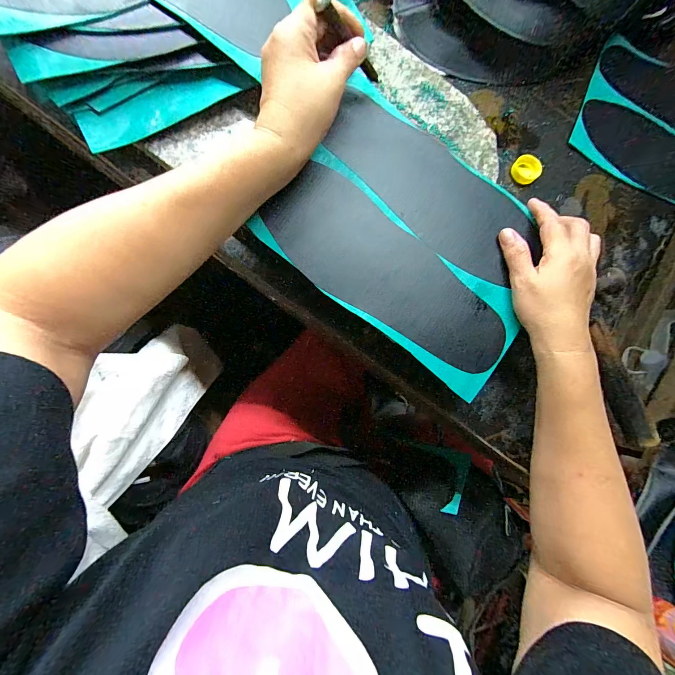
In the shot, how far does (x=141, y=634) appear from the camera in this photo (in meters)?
0.147

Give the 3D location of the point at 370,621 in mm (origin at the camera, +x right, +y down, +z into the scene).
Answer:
(21, 179, 204)

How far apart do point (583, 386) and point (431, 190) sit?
8.64 inches

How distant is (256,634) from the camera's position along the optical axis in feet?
0.580

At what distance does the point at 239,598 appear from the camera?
19.1cm

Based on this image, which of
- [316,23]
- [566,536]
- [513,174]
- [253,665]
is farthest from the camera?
[513,174]

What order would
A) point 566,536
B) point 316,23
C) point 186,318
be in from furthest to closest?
1. point 186,318
2. point 566,536
3. point 316,23

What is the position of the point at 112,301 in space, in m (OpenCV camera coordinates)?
(-0.147, -0.024, 0.212)

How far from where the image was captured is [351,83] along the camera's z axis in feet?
1.021

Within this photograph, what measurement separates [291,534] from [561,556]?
0.224 meters

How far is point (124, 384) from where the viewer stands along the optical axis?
0.398 meters

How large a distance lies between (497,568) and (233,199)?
0.504m

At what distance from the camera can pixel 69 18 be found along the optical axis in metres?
0.268

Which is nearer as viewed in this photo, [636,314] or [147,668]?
[147,668]

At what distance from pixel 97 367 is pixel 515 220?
0.495 metres

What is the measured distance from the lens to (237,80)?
30.4cm

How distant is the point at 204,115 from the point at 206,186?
14.8 centimetres

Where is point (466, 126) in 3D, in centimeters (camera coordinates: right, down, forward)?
(14.2, -23.4, 35.9)

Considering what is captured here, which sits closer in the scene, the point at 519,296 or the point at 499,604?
the point at 519,296

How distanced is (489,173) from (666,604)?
57.1 cm

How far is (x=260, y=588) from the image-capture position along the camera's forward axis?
0.205m

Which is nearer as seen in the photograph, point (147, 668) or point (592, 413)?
point (147, 668)

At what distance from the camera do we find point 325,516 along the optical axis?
291mm
